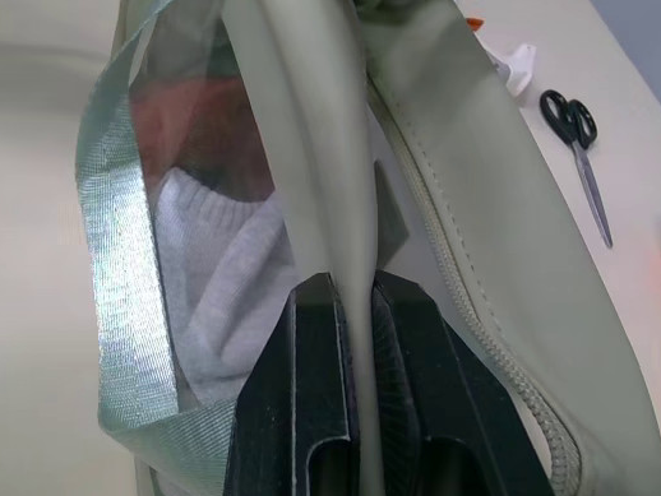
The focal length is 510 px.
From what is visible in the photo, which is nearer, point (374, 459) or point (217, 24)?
point (374, 459)

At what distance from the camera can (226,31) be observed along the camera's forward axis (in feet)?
0.46

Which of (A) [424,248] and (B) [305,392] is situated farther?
(A) [424,248]

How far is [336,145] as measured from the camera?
9.9 cm

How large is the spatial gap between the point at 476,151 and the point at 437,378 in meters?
0.07

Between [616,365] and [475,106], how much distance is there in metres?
0.07

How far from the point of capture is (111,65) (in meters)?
0.15

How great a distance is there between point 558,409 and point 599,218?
383mm

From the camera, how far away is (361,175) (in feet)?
0.32

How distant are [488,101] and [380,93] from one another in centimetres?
2.7

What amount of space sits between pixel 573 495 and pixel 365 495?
0.120ft

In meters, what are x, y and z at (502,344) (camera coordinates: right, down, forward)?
(0.034, 0.020, 0.103)

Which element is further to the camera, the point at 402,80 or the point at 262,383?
the point at 402,80

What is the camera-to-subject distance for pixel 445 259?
0.11 metres

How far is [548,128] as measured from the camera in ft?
1.56

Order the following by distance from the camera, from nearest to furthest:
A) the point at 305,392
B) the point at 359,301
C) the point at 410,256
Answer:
the point at 305,392 < the point at 359,301 < the point at 410,256

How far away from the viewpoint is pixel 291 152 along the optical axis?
108 millimetres

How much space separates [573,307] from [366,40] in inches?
3.29

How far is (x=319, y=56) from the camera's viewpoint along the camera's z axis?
105 millimetres

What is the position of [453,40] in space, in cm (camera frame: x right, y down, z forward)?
(3.1, -5.3, 13.2)

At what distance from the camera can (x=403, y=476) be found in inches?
2.57

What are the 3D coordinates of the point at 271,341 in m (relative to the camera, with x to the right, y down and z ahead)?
(-0.009, 0.014, 0.073)

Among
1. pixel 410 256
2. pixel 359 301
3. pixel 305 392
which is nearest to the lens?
pixel 305 392
